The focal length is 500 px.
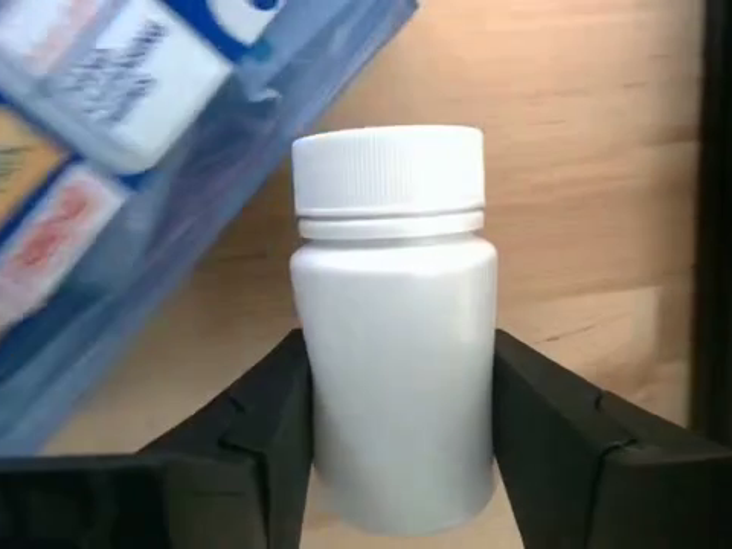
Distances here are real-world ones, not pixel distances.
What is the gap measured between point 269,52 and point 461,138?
1.42 inches

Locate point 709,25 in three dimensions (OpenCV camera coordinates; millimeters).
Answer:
(101, -73, 144)

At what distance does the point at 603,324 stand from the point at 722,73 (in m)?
0.082

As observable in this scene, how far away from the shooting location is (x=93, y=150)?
82 mm

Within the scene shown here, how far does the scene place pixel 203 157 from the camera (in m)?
0.086

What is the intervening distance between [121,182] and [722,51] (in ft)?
0.546

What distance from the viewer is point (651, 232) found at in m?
0.153

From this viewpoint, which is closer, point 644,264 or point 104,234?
point 104,234

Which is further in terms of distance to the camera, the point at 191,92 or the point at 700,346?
the point at 700,346

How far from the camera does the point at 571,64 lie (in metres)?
0.139

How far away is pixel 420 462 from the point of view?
0.085 meters

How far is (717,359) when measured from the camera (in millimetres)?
157

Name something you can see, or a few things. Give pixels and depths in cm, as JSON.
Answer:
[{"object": "small white bottle", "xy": [395, 330], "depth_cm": 8.1}]

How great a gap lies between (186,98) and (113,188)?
0.020m

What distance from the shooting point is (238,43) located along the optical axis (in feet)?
0.273

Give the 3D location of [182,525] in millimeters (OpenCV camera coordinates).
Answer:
(-15, 20, 39)

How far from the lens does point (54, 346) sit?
8.7 centimetres
